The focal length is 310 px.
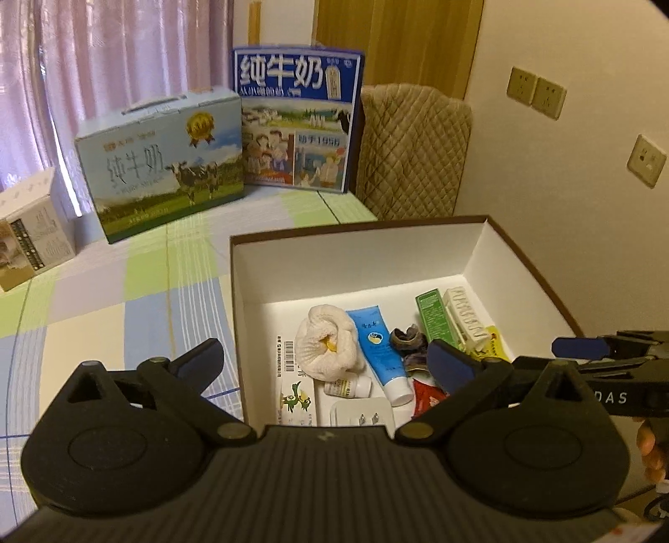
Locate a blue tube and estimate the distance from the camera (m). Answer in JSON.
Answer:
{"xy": [383, 355], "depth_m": 0.340}

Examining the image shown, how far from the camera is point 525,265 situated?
33.1 centimetres

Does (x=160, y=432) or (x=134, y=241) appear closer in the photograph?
(x=160, y=432)

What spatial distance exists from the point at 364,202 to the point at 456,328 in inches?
18.45

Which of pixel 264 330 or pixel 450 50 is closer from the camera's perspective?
pixel 264 330

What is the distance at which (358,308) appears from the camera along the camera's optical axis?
0.404 meters

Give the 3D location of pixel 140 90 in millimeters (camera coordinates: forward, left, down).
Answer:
(1015, 804, -759)

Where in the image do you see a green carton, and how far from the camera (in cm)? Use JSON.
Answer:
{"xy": [435, 322], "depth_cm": 32.6}

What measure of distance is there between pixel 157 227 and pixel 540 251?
2.979 feet

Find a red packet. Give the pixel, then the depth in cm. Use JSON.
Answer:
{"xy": [427, 397], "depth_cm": 29.6}

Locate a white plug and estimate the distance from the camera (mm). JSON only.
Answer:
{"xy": [360, 414], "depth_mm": 276}

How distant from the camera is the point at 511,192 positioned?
748 millimetres

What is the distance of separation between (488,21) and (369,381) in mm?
939

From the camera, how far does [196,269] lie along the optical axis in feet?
1.414

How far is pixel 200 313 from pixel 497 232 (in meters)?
0.407

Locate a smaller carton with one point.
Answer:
(29, 238)

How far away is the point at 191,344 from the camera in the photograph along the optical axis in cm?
34.3

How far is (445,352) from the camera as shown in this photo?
0.386ft

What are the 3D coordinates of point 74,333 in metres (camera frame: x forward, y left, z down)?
(0.319, 0.349, 0.093)

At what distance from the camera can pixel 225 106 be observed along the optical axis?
42.7 cm

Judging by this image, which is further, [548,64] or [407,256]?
[548,64]

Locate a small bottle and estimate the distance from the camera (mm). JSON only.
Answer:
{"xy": [347, 386], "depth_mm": 301}

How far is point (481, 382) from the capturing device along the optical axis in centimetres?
7.9
